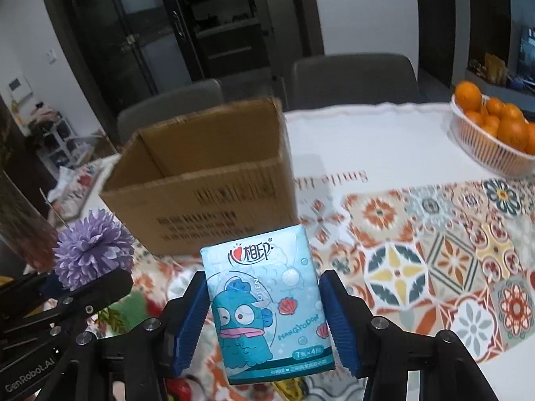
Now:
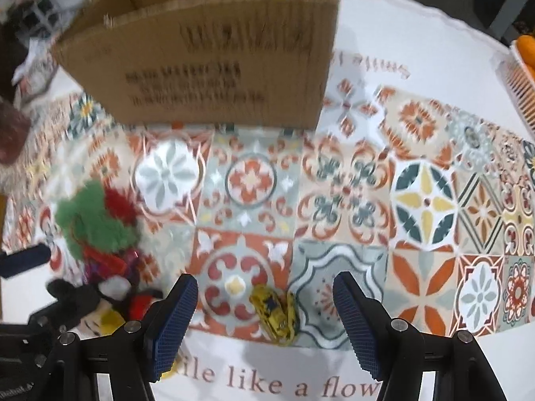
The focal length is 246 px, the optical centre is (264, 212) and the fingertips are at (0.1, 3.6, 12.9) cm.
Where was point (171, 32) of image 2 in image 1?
[188, 193]
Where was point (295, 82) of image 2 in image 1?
[272, 216]
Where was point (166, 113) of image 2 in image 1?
[187, 246]
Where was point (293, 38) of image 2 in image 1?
[263, 190]
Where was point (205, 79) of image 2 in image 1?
[213, 222]
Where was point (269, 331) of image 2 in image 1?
[283, 396]
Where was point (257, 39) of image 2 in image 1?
[242, 195]
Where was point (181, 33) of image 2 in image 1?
[194, 194]
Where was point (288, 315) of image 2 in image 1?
[294, 379]
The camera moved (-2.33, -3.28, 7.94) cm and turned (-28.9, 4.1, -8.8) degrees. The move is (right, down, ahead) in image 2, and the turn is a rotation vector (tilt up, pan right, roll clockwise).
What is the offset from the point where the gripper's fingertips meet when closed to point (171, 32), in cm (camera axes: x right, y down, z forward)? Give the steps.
Match in image 1: (188, 193)
Lens distortion: too large to triangulate
Depth by eye ≈ 11.5 cm
Right of the camera ≈ -5.8 cm
Down from the camera ≈ -11.3 cm
Offset = (right, down, depth) − fingertips = (-5.8, -11.3, 11.5) − (0.1, 3.6, 12.9) = (-5.9, -14.9, -1.4) cm
Would closing now pinch that exact spot? no
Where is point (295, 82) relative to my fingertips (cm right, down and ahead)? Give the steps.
Match in image 1: (272, 216)
Lens distortion: too large to triangulate
Depth by eye ≈ 16.1 cm
Right of the camera ≈ 2.3 cm
Down from the camera ≈ -9.5 cm
Offset = (right, down, depth) − fingertips = (2.3, -9.5, 16.1) − (0.1, 3.6, 12.9) = (2.2, -13.1, 3.2) cm
Would closing now pinch that exact spot? no
